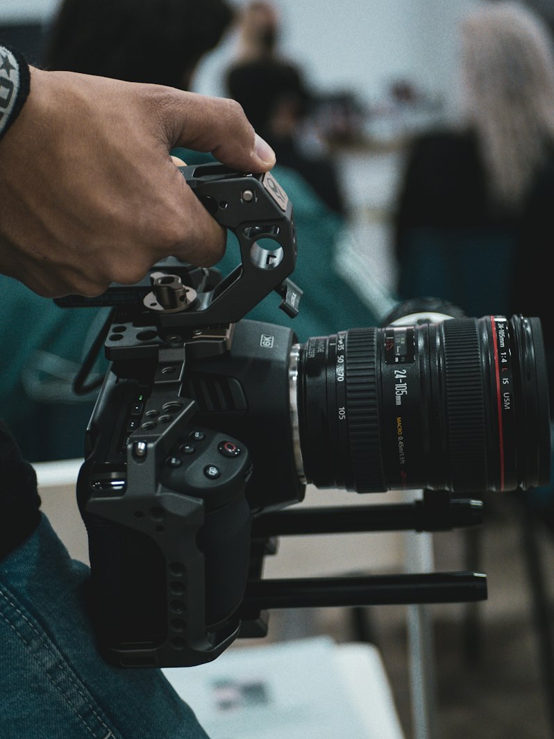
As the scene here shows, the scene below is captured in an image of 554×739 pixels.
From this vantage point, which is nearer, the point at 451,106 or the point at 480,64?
the point at 480,64

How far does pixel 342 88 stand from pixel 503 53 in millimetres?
1900

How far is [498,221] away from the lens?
7.58 feet

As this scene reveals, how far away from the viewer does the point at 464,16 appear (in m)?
2.43

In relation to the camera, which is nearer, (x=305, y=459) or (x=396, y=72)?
(x=305, y=459)

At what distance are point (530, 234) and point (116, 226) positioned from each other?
1.46 meters

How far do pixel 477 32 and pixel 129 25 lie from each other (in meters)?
1.17

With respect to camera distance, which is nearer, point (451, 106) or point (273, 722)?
point (273, 722)

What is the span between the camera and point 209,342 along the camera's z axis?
2.12 feet

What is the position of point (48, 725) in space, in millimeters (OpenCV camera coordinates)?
(-135, 211, 590)

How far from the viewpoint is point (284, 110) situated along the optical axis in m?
2.52

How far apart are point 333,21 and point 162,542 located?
375cm

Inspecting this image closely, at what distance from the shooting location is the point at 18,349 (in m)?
1.39

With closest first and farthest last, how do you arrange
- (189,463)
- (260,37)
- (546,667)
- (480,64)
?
1. (189,463)
2. (546,667)
3. (480,64)
4. (260,37)

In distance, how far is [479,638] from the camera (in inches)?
86.8

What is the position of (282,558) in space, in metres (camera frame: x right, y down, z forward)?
(0.01, 0.21, 1.10)

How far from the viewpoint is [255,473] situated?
0.67 m

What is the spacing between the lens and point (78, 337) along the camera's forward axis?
1384 mm

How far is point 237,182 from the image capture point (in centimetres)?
61

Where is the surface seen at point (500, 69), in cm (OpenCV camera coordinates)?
(52, -70, 230)

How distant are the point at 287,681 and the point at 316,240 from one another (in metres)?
0.64

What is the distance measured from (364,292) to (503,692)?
1.05 meters

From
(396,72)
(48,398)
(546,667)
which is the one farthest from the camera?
(396,72)
